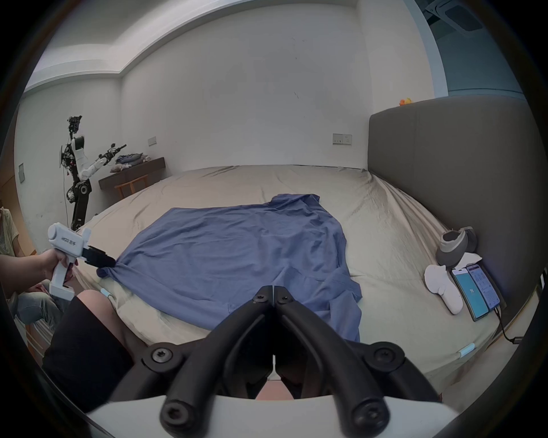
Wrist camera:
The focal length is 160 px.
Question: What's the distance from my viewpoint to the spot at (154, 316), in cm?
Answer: ~20.6 centimetres.

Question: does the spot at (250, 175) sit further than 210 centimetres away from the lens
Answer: No.

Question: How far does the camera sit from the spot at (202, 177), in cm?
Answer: ~120.4 centimetres.

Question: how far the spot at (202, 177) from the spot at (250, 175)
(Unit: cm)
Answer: ~42.5 centimetres.

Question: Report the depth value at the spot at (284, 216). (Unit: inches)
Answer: ~20.5 inches.

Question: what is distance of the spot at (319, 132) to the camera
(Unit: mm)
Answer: ~1231 millimetres.

